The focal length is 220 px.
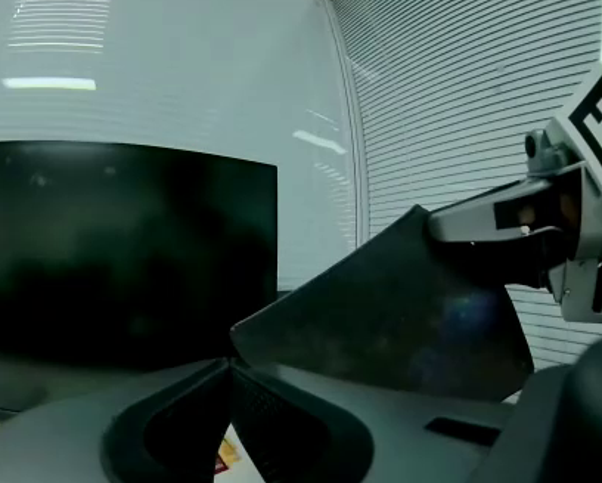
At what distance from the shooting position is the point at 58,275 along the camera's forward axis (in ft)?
0.434

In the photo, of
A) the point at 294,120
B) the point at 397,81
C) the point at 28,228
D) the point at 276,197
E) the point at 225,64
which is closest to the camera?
the point at 28,228

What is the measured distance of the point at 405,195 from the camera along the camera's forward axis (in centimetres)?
67.0

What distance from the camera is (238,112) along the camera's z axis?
18.89 inches

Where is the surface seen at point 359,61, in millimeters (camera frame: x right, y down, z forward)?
(265, -683, 759)

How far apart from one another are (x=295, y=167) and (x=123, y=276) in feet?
1.644

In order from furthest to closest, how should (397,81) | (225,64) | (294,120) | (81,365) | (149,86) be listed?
(397,81), (294,120), (225,64), (149,86), (81,365)

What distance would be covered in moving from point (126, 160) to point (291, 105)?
530 millimetres

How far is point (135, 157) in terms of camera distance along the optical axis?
18.8 cm

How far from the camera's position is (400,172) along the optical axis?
0.682m

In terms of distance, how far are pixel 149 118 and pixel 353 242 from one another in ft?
2.129

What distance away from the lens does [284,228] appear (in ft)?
1.817

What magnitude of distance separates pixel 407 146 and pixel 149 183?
709mm

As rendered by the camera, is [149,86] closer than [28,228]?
No

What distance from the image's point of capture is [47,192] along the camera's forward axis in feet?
0.421

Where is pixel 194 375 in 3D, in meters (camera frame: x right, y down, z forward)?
(-0.040, 0.054, 0.072)

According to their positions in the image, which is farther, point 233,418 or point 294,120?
point 294,120

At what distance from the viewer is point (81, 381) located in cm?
13.3

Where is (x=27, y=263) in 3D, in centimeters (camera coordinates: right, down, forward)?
(-26.3, 2.0, 11.1)

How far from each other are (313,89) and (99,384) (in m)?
0.864

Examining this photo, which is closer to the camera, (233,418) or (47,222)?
(233,418)

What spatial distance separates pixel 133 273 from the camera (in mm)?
182

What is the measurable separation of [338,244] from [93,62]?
774 mm
